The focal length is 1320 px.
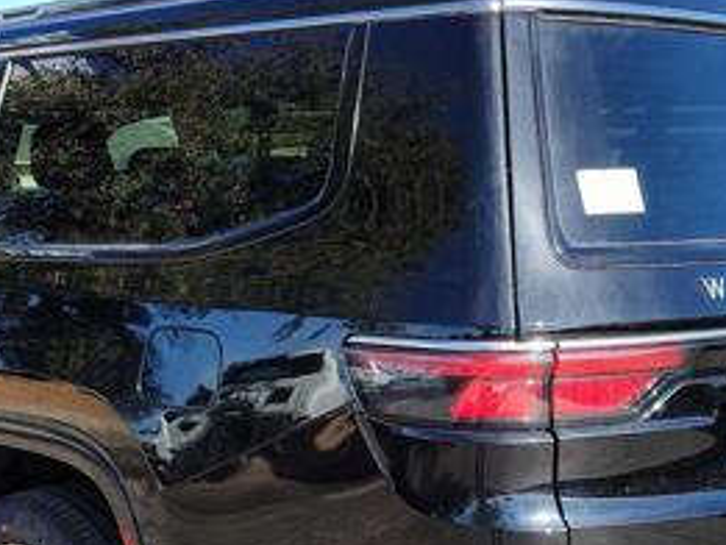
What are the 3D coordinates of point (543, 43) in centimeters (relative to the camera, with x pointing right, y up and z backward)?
(32, 41, -244)

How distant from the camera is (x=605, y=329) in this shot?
2.28 meters

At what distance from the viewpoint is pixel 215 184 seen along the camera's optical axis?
2.66 meters

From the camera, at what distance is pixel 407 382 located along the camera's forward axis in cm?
224

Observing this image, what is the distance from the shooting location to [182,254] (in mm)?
2637

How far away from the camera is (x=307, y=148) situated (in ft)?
8.29

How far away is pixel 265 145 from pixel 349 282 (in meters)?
0.41

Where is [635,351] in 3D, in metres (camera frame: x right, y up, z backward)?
(0.47, -0.14, -2.29)

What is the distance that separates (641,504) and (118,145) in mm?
1397

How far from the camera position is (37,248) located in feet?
9.80

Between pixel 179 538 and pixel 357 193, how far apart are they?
2.47 ft

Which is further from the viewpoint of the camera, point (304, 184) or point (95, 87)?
point (95, 87)

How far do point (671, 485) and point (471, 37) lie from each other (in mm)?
870

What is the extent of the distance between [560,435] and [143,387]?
86 cm

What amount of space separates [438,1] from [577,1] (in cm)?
27

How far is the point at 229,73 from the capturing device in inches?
108

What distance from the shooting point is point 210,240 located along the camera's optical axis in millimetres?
2603

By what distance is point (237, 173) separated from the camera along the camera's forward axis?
2.63m

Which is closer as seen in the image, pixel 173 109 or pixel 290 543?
pixel 290 543

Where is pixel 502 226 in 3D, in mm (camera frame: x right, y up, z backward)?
(234, 76, -2273)
